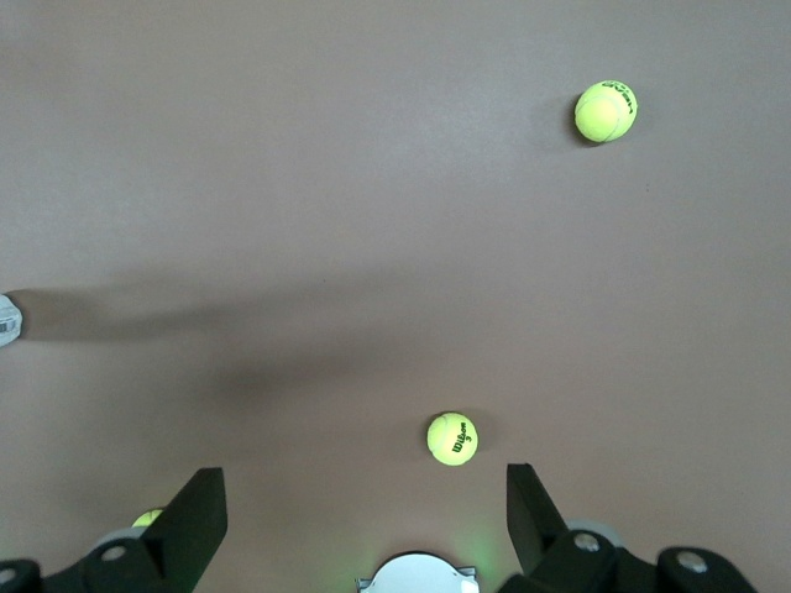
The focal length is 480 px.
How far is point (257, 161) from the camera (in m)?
0.61
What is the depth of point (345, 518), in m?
0.72
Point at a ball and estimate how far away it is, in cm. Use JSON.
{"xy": [451, 439], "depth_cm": 62.6}
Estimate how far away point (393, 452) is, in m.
0.69
